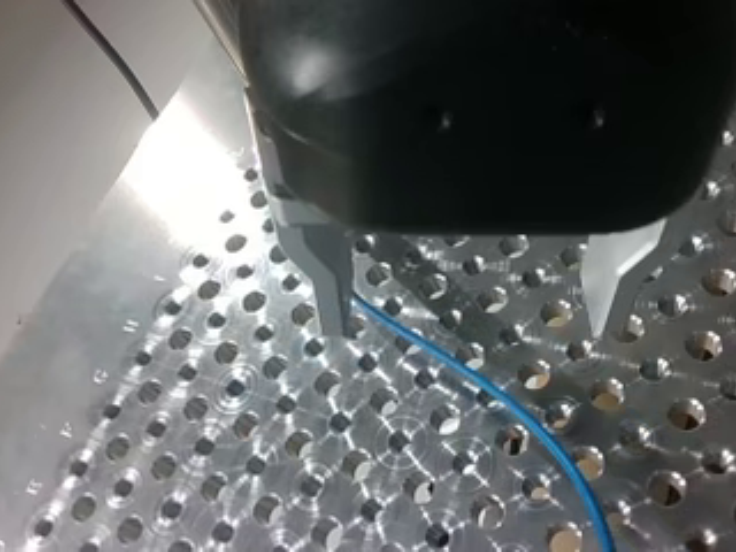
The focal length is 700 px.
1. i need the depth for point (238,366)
23.1 centimeters or so.
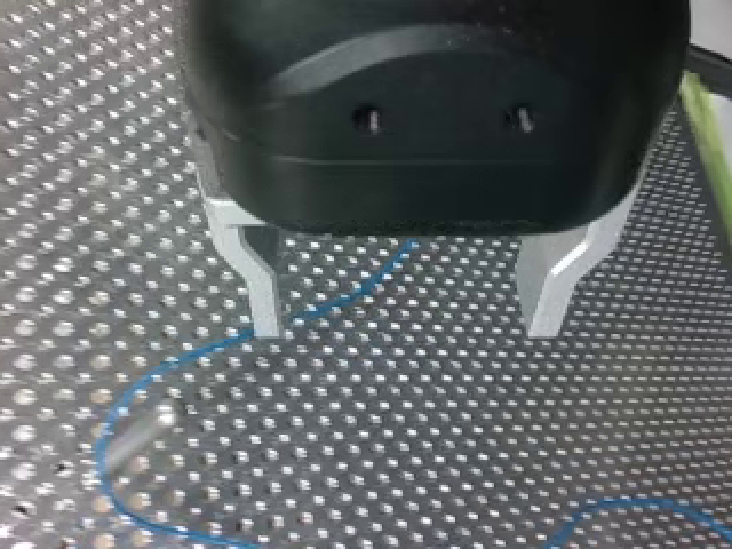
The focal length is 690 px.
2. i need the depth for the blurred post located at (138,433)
40.1 centimeters or so.
